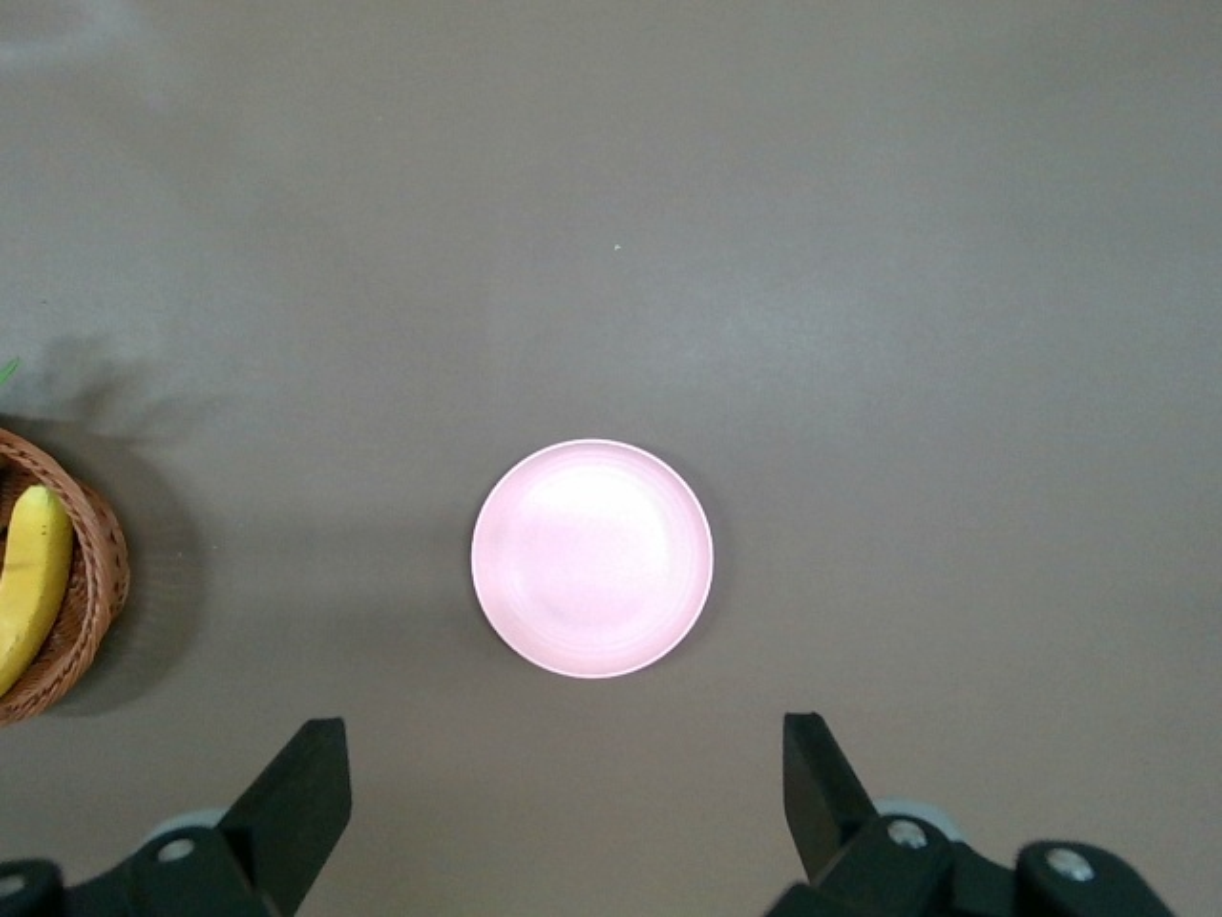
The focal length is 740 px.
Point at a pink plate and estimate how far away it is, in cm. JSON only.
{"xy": [594, 558], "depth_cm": 61.7}
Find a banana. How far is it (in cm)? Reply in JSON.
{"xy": [29, 583], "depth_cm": 57.4}
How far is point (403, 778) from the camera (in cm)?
64.1
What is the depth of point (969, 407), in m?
0.612
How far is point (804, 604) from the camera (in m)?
0.625
